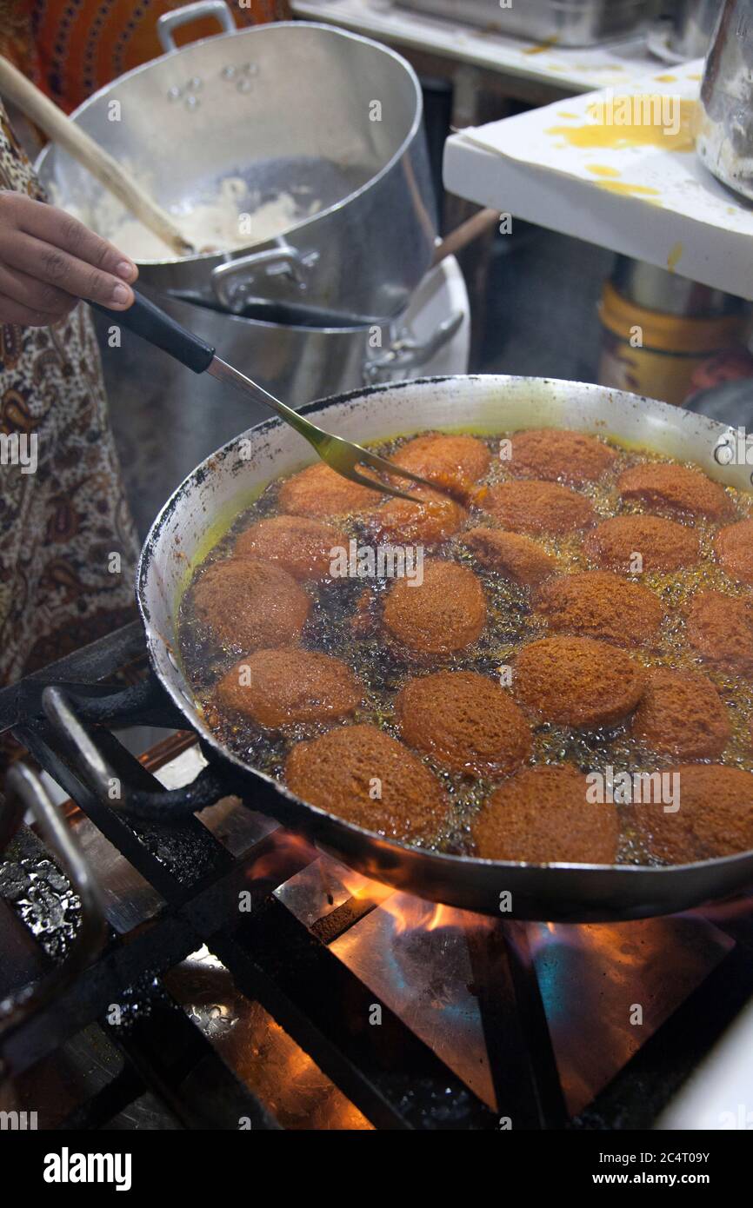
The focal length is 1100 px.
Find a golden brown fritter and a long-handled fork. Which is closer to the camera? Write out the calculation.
Golden brown fritter: at (369, 783), depth ~ 59.7 cm
Long-handled fork: at (223, 371), depth ~ 68.7 cm
Comparison: 59.7 < 68.7
Answer: golden brown fritter
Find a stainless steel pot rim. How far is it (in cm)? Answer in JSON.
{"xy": [263, 31], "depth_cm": 111.7}
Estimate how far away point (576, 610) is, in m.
0.680
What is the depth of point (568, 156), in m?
0.829
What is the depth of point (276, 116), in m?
1.191
